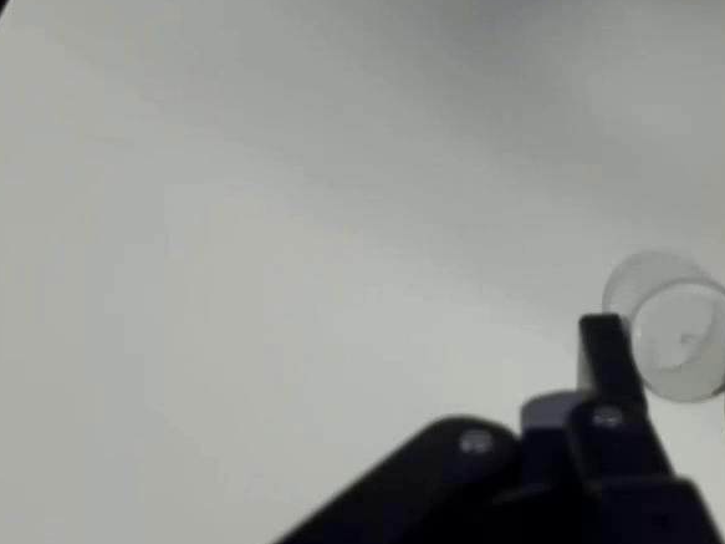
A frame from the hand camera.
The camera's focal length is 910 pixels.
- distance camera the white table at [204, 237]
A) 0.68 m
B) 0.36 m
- B) 0.36 m
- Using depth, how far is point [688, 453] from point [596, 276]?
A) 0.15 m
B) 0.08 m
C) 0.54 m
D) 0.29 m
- B) 0.08 m
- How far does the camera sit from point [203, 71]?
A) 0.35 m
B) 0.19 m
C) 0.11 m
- A) 0.35 m
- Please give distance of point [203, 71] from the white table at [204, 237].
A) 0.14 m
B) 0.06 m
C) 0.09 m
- B) 0.06 m
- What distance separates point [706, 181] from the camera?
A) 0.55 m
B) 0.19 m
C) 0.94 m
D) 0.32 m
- D) 0.32 m
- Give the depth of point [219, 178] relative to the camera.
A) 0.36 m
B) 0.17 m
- A) 0.36 m
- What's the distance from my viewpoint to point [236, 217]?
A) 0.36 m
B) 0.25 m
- A) 0.36 m
